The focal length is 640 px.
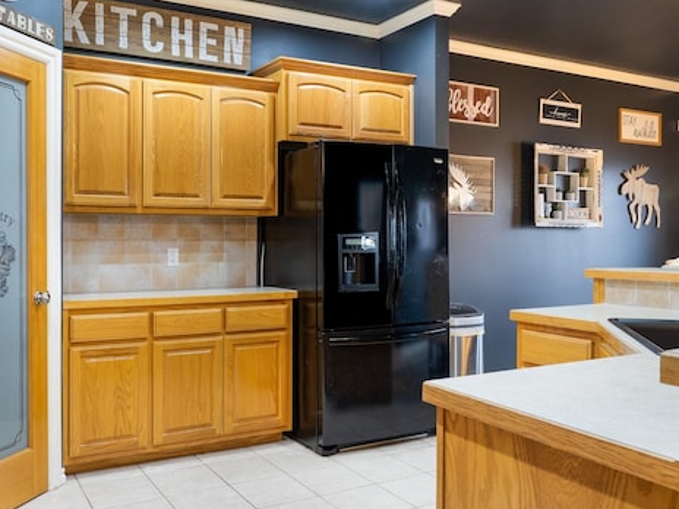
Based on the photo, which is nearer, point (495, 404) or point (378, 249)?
point (495, 404)

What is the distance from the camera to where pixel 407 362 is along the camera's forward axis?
3879 millimetres

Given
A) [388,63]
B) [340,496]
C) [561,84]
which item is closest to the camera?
[340,496]

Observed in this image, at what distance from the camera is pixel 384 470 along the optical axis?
344 centimetres

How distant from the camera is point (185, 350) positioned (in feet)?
11.4

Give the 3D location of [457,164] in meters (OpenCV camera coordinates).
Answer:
(0.92, -0.71, 5.12)

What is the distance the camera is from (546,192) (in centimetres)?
562

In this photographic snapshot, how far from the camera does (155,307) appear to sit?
3.39 meters

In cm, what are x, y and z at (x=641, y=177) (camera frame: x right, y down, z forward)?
(292, -74, 642)

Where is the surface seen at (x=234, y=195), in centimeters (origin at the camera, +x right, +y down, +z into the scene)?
(-64, -36, 386)

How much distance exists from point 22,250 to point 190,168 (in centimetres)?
116

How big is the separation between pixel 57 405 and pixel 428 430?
2.18m

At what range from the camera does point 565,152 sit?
5728mm

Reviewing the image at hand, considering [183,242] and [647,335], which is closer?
[647,335]

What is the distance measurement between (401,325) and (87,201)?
1.94 m

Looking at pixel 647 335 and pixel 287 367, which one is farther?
pixel 287 367

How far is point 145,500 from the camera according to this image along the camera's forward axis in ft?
9.63

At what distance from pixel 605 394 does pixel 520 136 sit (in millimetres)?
4432

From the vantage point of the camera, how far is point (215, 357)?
141 inches

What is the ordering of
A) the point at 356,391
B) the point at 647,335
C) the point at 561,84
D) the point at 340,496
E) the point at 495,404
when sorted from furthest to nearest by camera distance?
the point at 561,84
the point at 356,391
the point at 340,496
the point at 647,335
the point at 495,404

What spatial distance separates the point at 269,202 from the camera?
3.98 metres

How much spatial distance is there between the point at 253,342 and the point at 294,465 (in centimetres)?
72

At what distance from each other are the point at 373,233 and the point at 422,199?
39 cm
